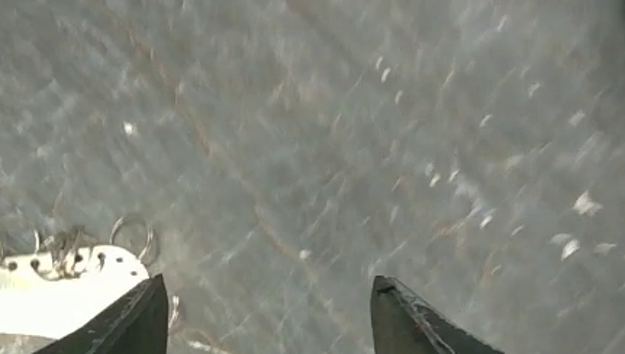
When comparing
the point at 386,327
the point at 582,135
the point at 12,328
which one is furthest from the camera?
the point at 582,135

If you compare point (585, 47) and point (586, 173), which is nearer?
point (586, 173)

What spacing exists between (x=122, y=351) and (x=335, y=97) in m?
0.233

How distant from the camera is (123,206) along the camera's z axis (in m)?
0.292

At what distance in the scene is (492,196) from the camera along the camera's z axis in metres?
0.312

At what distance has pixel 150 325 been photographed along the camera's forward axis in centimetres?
12.6

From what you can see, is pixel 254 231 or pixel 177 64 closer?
pixel 254 231

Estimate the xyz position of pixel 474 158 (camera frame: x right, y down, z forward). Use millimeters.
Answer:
(80, -8, 318)

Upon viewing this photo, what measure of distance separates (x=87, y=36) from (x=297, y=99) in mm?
113

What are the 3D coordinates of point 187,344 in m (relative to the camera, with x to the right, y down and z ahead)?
(-0.056, 0.075, 0.274)

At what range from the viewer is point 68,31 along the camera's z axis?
1.049 feet

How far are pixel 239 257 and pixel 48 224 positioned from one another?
91 mm

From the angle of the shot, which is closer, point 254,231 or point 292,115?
point 254,231

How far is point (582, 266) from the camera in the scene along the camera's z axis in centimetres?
30.5

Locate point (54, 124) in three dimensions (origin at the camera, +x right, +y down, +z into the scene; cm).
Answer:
(-12.7, -2.6, 30.2)

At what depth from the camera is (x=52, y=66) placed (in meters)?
0.312

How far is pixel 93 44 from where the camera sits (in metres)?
0.318

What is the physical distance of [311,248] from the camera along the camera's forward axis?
29.4cm

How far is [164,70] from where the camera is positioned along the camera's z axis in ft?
1.042

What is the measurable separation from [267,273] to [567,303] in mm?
142

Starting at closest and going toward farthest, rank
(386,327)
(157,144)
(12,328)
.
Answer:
(386,327), (12,328), (157,144)

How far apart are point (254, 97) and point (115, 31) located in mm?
81

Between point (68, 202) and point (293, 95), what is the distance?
0.122m
